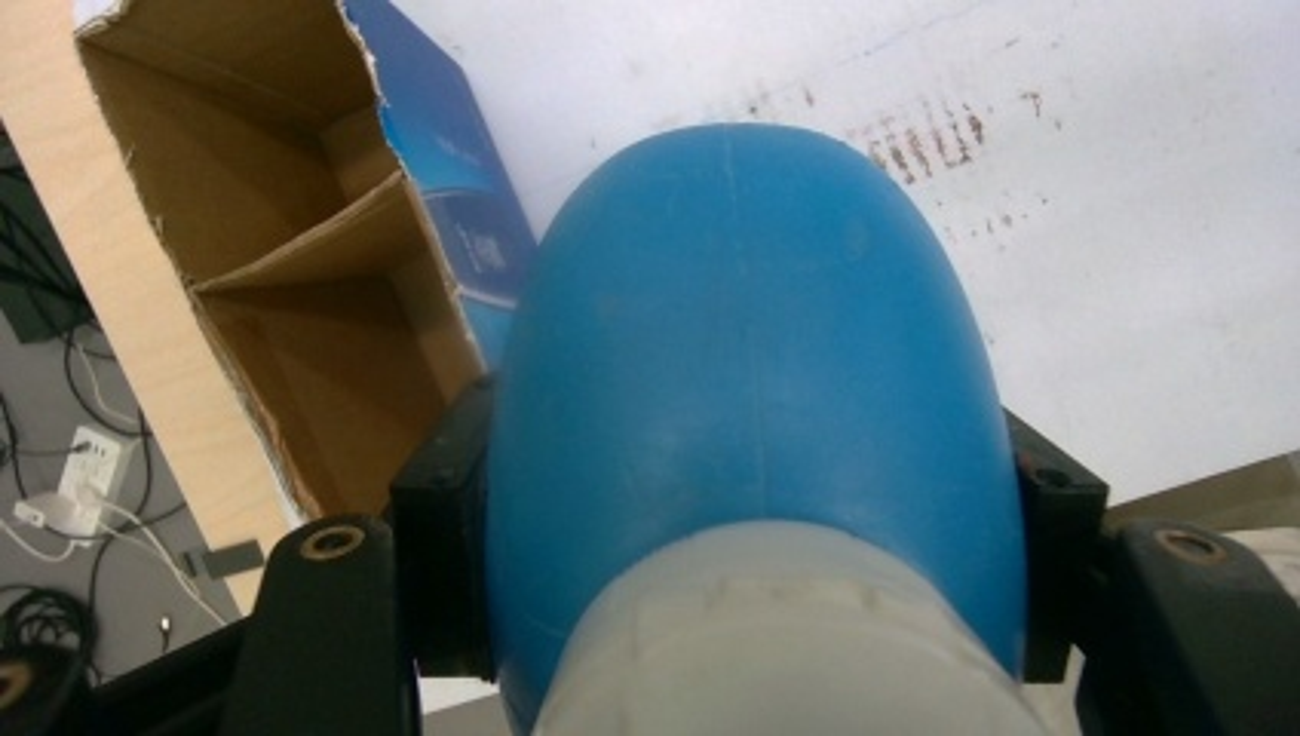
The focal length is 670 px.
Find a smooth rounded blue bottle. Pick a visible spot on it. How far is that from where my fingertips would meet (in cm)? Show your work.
Where the fingertips would meet: pixel (707, 413), depth ≈ 11.4 cm
Smooth rounded blue bottle: pixel (746, 378), depth ≈ 7.1 cm
Ahead = object depth - fingertip depth = 7.1 - 11.4 = -4.3 cm
Right of the fingertips ≈ 0.1 cm
Down from the fingertips ≈ -0.6 cm
Straight-line distance = √(ahead² + right² + down²) = √((-4.3)² + 0.1² + (-0.6)²) = 4.3 cm
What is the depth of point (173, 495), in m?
1.181
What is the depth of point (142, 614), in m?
1.228
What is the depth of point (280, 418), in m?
0.269
